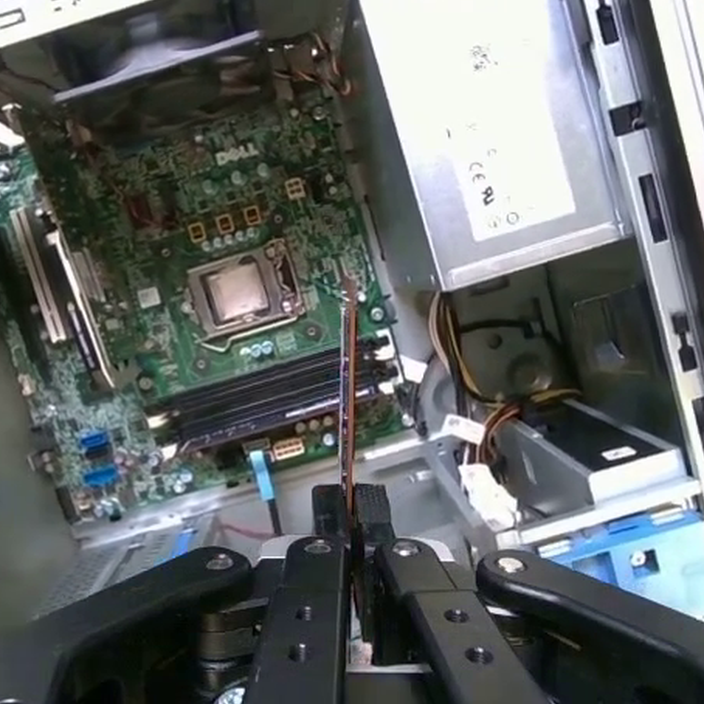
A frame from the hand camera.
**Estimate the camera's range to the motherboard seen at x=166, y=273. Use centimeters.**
39.5 cm

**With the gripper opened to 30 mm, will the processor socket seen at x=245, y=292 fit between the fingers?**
no

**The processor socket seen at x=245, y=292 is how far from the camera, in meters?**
0.391 m

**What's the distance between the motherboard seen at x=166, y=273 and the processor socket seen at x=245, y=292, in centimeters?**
5.3 cm

